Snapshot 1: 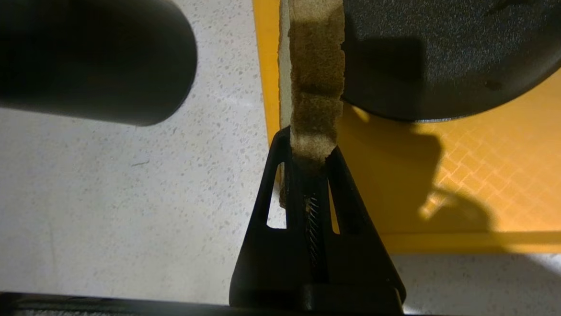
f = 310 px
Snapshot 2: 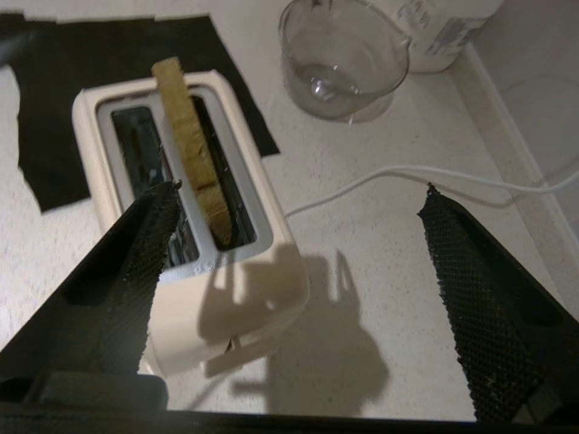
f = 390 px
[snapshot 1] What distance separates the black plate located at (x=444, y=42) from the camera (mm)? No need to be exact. 203
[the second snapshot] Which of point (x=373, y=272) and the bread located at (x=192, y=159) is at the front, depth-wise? bread located at (x=192, y=159)
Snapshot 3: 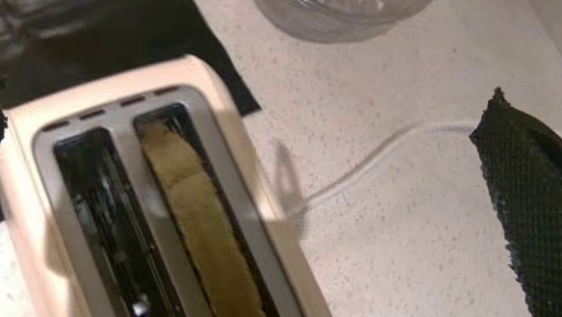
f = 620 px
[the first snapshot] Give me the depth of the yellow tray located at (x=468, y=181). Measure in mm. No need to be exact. 210
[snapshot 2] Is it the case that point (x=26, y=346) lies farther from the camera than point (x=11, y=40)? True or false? False.
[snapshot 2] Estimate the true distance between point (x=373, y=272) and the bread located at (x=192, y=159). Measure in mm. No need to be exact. 316
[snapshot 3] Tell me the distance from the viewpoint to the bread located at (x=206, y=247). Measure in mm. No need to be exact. 237
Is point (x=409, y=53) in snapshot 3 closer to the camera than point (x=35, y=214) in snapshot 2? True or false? False.
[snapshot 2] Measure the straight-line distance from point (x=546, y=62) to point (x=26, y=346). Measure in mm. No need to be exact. 642
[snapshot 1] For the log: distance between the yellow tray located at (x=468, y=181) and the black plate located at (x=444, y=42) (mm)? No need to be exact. 94
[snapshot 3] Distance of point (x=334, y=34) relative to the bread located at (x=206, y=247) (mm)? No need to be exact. 358
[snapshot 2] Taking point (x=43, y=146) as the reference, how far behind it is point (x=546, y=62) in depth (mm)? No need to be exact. 98
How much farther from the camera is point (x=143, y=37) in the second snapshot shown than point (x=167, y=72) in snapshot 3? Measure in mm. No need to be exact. 216
